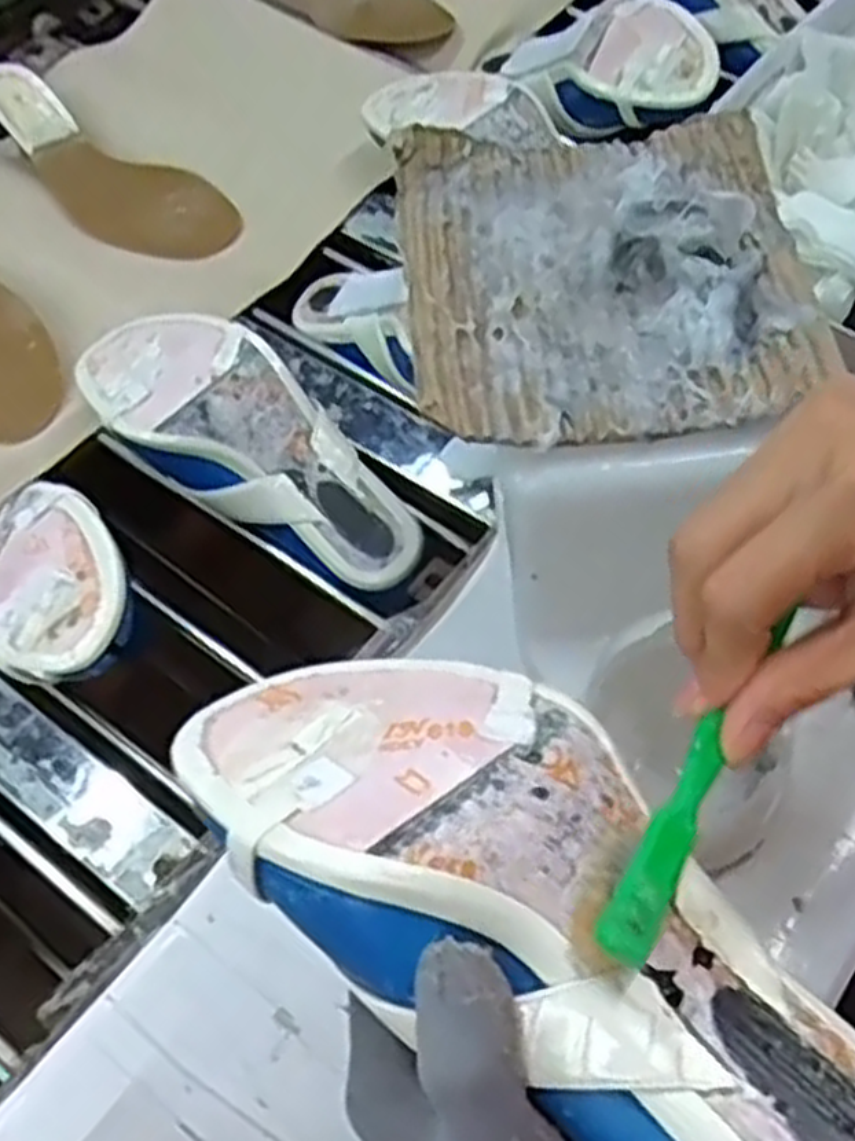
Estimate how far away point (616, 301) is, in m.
0.40
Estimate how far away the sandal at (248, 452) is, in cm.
59.5
